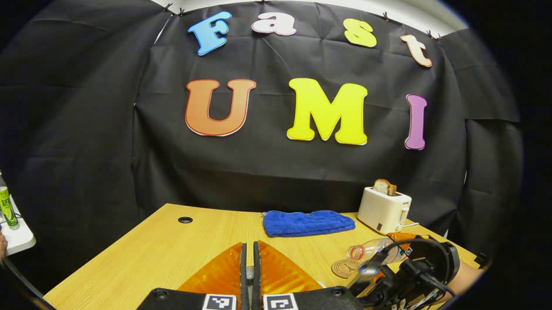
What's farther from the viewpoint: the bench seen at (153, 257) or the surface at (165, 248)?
The surface at (165, 248)

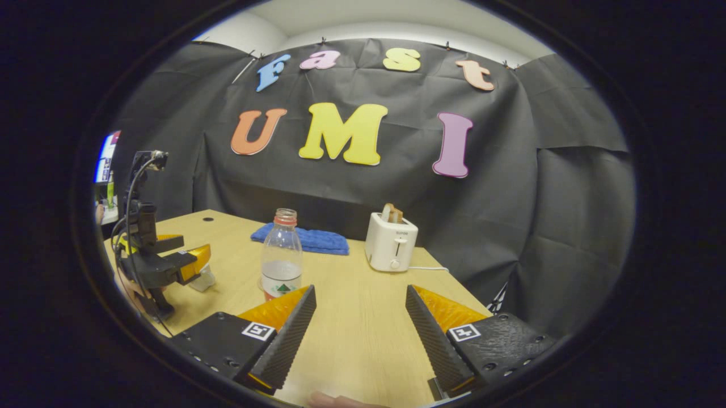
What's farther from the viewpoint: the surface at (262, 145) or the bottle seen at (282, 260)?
The surface at (262, 145)

